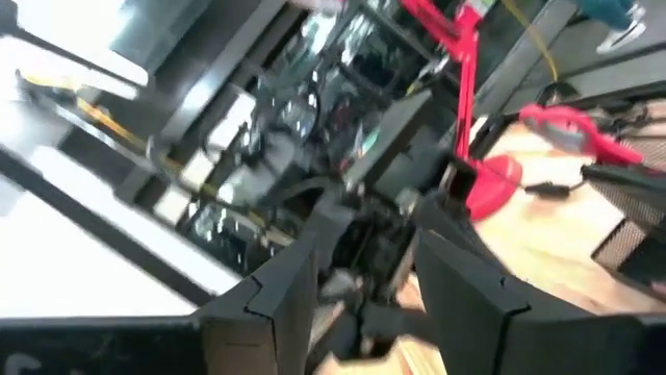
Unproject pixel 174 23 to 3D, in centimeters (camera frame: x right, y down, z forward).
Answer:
(-149.1, -148.6, 300.8)

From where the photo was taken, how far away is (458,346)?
0.08m

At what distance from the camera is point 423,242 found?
9.8 cm

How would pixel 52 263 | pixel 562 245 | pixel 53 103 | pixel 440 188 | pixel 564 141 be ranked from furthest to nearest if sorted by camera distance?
pixel 53 103 > pixel 52 263 > pixel 562 245 > pixel 564 141 > pixel 440 188

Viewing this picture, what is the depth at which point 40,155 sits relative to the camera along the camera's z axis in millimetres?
2931

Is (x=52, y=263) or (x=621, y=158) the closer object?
(x=621, y=158)

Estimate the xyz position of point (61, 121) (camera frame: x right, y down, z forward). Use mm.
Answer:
(-2485, -599, 2977)

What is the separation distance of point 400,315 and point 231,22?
3572 millimetres

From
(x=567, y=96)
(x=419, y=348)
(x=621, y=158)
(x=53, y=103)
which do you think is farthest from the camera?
(x=53, y=103)

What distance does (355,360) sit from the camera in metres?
0.26

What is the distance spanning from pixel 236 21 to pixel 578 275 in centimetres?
353.7

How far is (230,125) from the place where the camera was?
333.3cm

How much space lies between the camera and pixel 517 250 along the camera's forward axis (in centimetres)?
47.8

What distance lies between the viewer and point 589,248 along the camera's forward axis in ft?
1.26

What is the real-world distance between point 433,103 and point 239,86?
2704 mm

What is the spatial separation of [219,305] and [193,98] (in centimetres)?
356.2

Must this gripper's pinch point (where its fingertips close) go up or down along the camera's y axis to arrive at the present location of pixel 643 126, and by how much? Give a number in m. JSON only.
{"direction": "up", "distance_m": 0.099}

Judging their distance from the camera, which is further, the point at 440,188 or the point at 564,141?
the point at 564,141

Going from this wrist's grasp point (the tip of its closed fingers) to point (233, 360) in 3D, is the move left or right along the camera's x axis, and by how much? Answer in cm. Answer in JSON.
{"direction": "left", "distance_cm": 2.4}

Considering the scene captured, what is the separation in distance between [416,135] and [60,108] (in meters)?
3.37

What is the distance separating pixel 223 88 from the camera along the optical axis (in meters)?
3.29

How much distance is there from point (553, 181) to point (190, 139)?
3.32 metres

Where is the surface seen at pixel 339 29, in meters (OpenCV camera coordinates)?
(0.001, -1.679, 3.553)

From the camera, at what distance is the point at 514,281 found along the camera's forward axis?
70mm

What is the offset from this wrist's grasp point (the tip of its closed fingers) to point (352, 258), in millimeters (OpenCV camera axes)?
(-1, 33, 138)

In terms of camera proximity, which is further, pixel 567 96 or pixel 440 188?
pixel 567 96

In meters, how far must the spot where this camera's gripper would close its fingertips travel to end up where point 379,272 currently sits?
0.16
